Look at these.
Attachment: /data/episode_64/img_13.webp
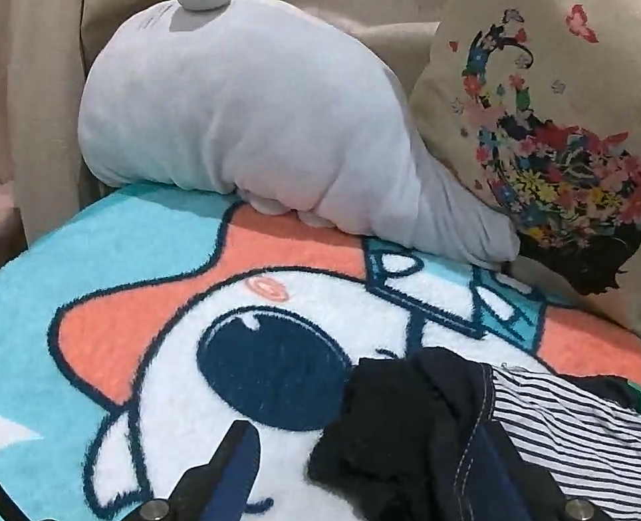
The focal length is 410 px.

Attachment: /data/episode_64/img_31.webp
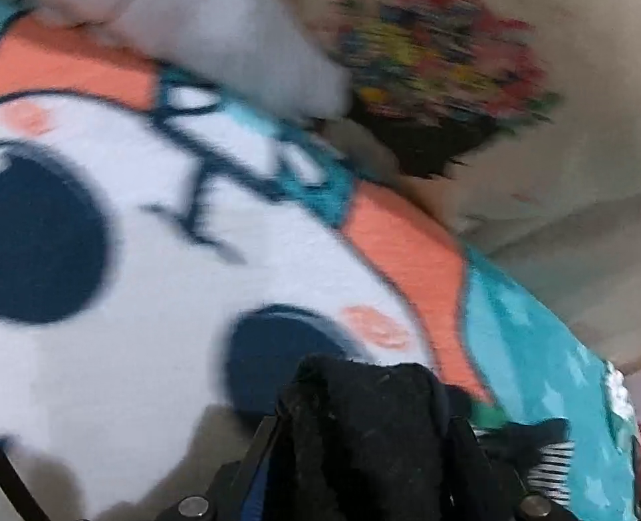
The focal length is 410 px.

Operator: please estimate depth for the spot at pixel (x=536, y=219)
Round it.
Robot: 0.38 m
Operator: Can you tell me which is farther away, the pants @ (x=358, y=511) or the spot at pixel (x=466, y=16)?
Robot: the spot at pixel (x=466, y=16)
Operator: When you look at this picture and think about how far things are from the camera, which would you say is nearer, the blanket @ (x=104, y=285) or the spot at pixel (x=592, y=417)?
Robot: the blanket @ (x=104, y=285)
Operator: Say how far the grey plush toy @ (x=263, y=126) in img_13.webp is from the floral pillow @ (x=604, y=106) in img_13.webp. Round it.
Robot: 0.24 m
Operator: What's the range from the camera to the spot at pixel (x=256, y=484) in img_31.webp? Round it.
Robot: 0.08 m
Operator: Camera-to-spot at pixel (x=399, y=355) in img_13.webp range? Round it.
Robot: 0.26 m
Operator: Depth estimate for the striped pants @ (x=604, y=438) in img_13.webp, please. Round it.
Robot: 0.20 m
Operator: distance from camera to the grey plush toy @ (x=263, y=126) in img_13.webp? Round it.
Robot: 0.30 m
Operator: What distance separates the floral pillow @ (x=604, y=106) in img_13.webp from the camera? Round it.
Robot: 0.20 m
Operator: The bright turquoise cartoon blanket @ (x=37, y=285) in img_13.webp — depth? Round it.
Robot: 0.26 m
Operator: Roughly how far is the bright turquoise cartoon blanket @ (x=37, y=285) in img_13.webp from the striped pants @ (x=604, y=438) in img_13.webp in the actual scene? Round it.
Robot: 0.42 m
